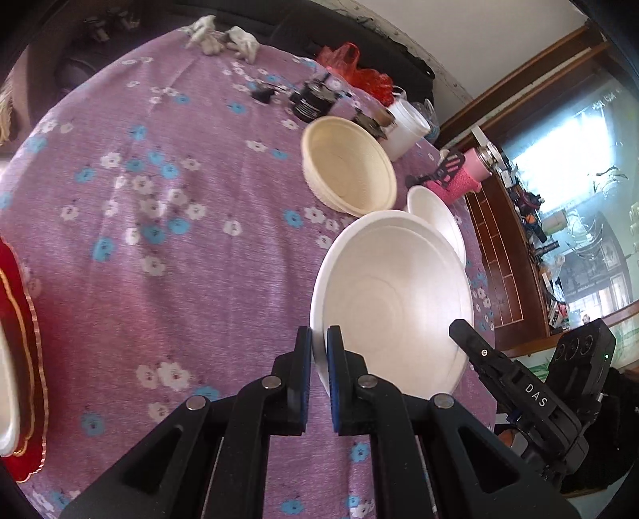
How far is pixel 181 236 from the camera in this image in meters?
0.195

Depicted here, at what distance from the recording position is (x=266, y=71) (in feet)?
1.168

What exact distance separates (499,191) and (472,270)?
31.91 inches

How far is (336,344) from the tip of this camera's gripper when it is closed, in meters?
0.027

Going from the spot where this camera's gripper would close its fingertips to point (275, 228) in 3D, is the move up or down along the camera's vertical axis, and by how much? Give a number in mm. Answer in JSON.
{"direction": "up", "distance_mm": 77}

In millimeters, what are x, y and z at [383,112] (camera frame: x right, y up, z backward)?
(101, 248, -322)

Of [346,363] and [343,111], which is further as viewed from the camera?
[343,111]

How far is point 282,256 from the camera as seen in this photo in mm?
244

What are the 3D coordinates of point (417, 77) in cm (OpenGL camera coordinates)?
(59.4, 115.8, -105.4)

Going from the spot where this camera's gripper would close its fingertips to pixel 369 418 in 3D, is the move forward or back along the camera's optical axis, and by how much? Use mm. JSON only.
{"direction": "back", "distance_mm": 63}

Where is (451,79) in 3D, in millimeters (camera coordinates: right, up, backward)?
(953, 1364, -1174)

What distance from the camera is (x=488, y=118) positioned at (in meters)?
1.115

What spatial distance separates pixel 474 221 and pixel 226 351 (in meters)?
1.249

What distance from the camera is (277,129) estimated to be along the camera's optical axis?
1.018 ft

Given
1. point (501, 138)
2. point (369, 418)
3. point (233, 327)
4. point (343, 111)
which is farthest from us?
point (501, 138)

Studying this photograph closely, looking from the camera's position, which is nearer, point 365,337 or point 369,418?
point 369,418

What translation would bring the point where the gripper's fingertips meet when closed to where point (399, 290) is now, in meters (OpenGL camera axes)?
(0.069, 0.016, -0.071)

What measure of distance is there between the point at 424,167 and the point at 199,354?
0.603m

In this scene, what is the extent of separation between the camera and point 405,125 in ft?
1.176

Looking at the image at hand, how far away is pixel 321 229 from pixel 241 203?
0.098m

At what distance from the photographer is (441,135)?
4.607 ft

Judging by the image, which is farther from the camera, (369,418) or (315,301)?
(315,301)

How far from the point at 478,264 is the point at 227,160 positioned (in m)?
0.538

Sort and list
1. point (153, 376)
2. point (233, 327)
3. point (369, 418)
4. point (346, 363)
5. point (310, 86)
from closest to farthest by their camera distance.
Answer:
1. point (369, 418)
2. point (346, 363)
3. point (153, 376)
4. point (233, 327)
5. point (310, 86)

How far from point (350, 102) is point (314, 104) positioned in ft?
0.637

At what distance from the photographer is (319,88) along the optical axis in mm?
315

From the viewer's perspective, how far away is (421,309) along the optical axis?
201 millimetres
